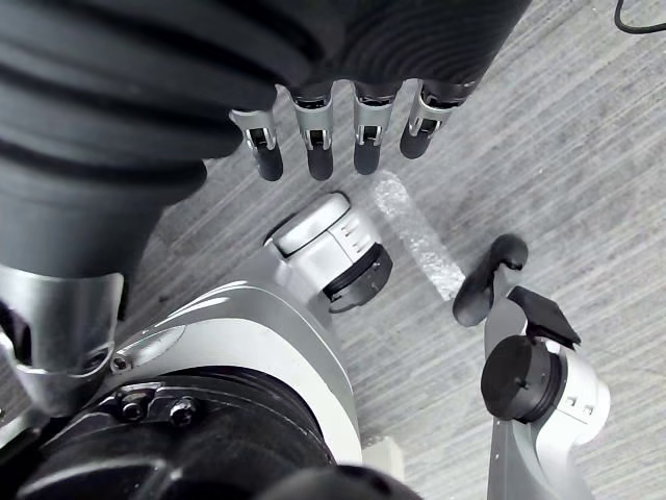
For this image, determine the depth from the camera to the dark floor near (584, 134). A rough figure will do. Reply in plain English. Roughly 516 millimetres.
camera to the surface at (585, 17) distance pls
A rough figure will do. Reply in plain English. I'd say 473 millimetres.
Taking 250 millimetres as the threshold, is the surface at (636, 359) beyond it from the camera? Yes
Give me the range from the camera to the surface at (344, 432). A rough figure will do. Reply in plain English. Approximately 187 millimetres.
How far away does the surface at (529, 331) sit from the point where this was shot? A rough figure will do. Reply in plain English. 336 millimetres from the camera.
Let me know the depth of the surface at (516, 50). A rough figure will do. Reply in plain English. It's roughly 496 millimetres from the lens.
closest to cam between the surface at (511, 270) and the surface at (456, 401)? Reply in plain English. the surface at (511, 270)
